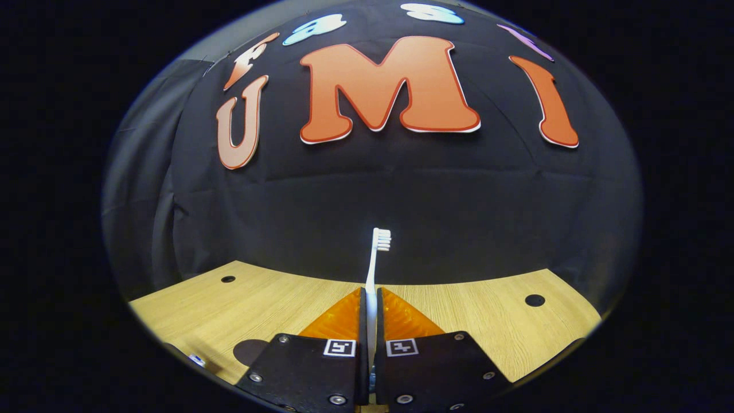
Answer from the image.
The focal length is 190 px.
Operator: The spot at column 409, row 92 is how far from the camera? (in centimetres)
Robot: 25.7
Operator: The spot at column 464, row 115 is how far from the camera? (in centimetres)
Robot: 25.1
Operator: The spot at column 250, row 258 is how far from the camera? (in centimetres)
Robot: 54.0
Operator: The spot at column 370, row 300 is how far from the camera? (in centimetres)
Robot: 11.8
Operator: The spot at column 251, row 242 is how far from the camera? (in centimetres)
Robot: 49.8
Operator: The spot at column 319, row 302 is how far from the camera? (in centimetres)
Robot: 36.5
